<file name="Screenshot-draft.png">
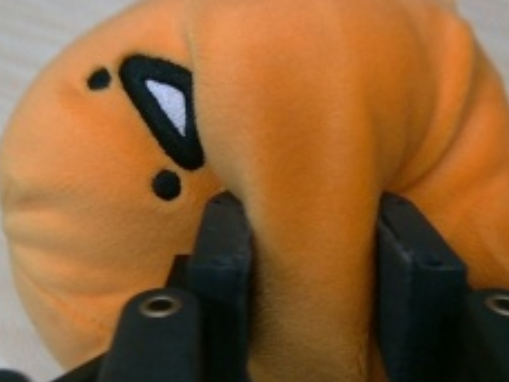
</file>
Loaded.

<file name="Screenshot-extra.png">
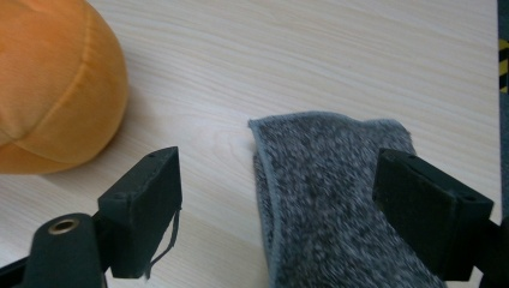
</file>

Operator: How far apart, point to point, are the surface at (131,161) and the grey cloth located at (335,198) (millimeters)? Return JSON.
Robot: {"estimate_mm": 158}
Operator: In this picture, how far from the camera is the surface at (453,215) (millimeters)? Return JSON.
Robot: {"estimate_mm": 64}
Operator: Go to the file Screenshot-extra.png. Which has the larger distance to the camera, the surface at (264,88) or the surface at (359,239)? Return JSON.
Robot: {"estimate": "surface at (264,88)"}
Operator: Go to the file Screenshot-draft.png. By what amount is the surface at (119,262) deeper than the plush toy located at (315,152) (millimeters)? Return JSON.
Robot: {"estimate_mm": 21}
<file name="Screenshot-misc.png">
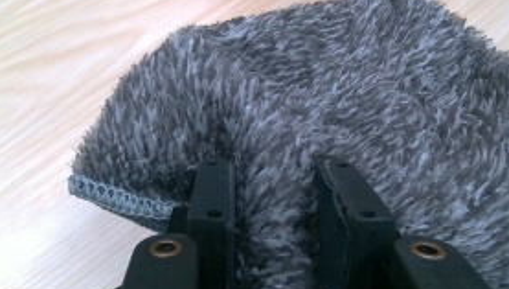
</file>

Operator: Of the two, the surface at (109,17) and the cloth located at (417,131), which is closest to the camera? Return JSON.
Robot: {"estimate": "cloth located at (417,131)"}
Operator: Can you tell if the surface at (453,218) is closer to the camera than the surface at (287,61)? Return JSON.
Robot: {"estimate": true}
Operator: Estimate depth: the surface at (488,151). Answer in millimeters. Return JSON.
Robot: {"estimate_mm": 124}
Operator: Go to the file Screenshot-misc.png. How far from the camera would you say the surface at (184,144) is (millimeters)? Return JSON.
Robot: {"estimate_mm": 99}
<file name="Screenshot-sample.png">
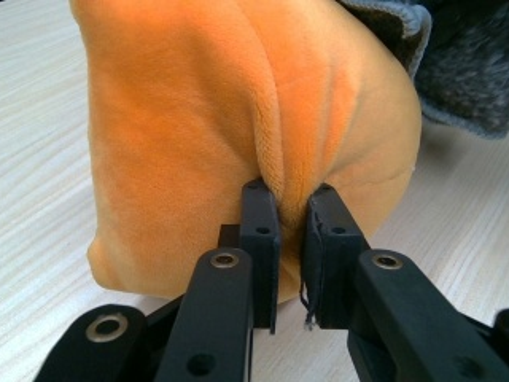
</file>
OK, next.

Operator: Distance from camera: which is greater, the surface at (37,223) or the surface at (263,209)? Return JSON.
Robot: {"estimate": "surface at (37,223)"}
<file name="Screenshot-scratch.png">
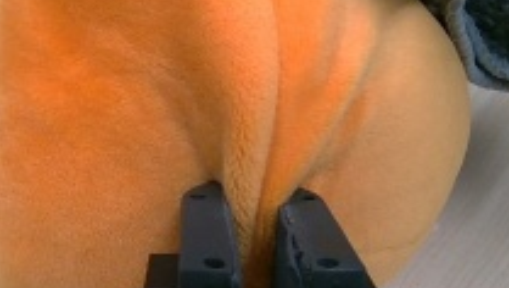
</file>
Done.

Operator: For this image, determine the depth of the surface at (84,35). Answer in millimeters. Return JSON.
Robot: {"estimate_mm": 95}
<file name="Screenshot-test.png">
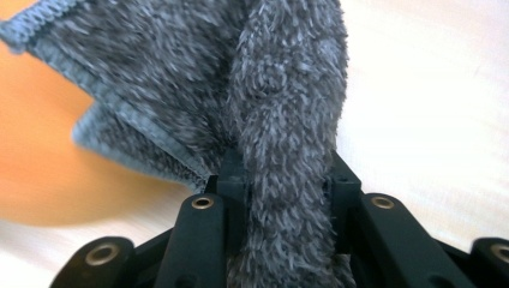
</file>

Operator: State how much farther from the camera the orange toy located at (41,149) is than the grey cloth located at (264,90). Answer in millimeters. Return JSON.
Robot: {"estimate_mm": 74}
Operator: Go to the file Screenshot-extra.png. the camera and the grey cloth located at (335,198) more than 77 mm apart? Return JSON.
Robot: {"estimate": true}
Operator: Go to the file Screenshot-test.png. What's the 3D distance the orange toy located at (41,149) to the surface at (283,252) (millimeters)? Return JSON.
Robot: {"estimate_mm": 160}
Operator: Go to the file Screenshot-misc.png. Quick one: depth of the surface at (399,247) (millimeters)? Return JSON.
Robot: {"estimate_mm": 70}
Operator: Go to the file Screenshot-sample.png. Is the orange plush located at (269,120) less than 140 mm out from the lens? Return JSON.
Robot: {"estimate": true}
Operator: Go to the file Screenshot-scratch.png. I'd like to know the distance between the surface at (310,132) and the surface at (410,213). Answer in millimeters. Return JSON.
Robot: {"estimate_mm": 40}
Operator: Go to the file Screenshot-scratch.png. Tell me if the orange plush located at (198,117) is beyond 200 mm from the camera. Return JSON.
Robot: {"estimate": false}
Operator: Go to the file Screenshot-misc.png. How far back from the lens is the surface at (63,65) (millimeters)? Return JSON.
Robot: {"estimate_mm": 195}
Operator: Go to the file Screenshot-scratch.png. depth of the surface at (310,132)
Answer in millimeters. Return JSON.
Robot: {"estimate_mm": 98}
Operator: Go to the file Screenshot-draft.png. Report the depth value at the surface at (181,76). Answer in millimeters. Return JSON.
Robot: {"estimate_mm": 103}
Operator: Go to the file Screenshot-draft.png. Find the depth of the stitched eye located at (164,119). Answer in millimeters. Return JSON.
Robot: {"estimate_mm": 104}
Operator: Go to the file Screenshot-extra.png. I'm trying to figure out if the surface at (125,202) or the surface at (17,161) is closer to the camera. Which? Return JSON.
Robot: {"estimate": "surface at (125,202)"}
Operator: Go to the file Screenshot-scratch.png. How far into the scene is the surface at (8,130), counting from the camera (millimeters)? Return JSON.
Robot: {"estimate_mm": 97}
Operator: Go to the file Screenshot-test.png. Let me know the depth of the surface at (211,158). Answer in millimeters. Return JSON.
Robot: {"estimate_mm": 97}
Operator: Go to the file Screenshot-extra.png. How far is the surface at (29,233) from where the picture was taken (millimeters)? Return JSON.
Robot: {"estimate_mm": 182}
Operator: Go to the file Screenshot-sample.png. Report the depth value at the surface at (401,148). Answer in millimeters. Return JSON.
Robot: {"estimate_mm": 116}
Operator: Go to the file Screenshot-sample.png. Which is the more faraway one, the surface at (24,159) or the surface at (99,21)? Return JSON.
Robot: {"estimate": "surface at (24,159)"}
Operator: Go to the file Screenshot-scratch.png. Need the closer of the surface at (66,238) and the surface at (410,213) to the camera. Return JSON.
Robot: {"estimate": "surface at (66,238)"}
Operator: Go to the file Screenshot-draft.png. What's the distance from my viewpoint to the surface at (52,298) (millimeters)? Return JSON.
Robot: {"estimate_mm": 119}
